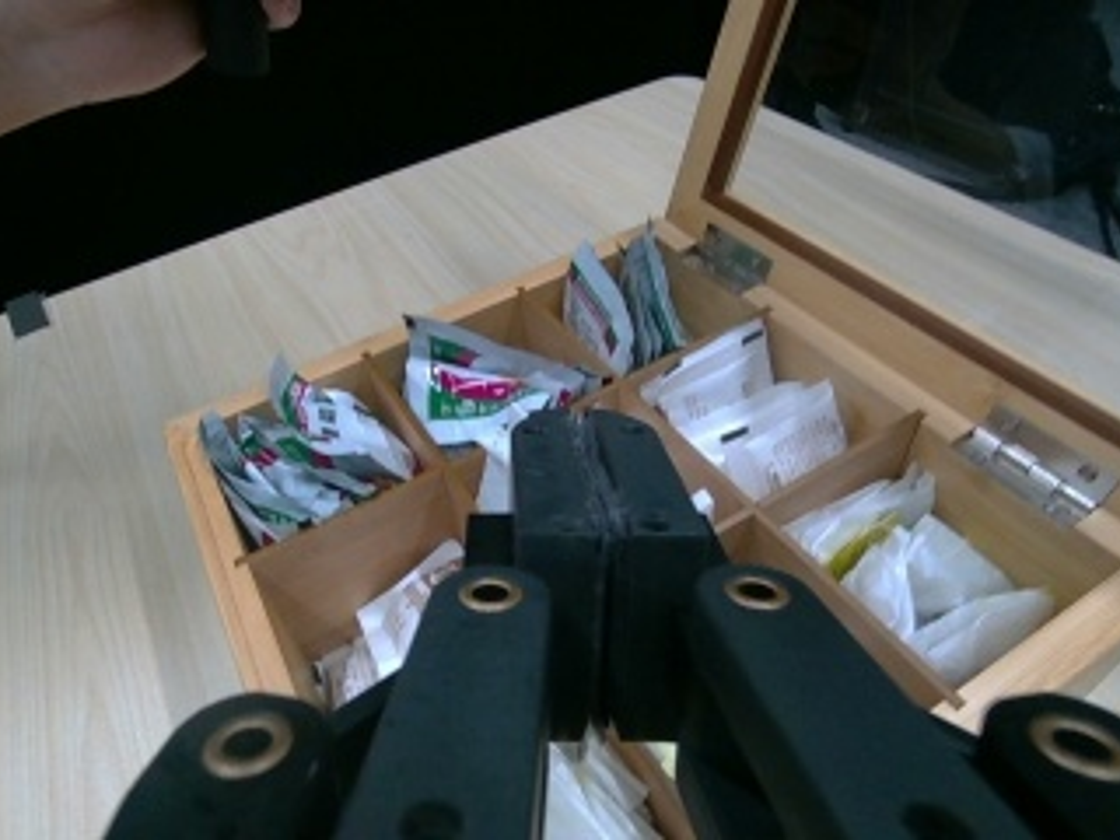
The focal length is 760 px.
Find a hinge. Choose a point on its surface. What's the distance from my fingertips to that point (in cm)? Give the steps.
Where the fingertips would meet: pixel (569, 463), depth ≈ 11.2 cm
Hinge: pixel (1023, 456), depth ≈ 22.8 cm
Ahead = object depth − fingertip depth = 22.8 − 11.2 = 11.6 cm
Right of the fingertips ≈ 14.7 cm
Down from the fingertips ≈ 0.5 cm
Distance = √(ahead² + right² + down²) = √(11.6² + 14.7² + 0.5²) = 18.7 cm
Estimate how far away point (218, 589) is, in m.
0.226
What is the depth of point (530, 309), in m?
0.312
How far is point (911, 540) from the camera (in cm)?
21.4
